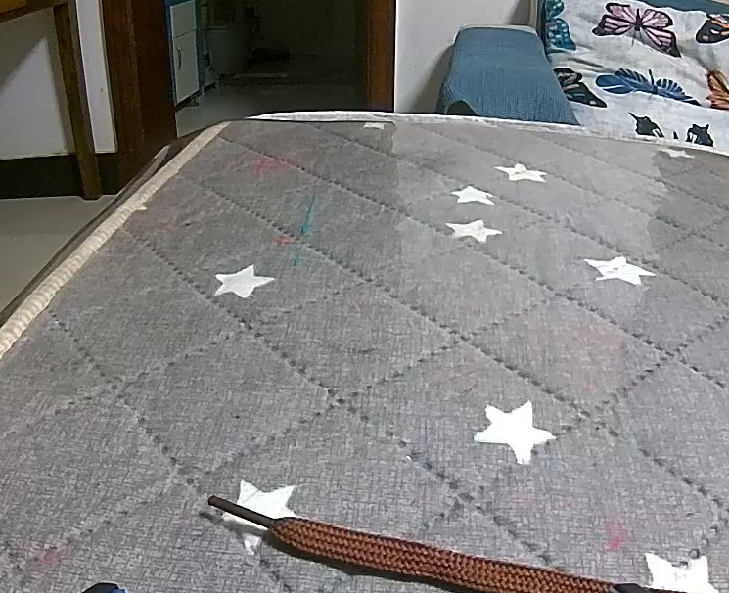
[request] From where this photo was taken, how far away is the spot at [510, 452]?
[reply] 198 mm
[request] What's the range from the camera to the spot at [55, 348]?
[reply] 248 mm
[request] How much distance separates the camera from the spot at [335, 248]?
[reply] 314 mm
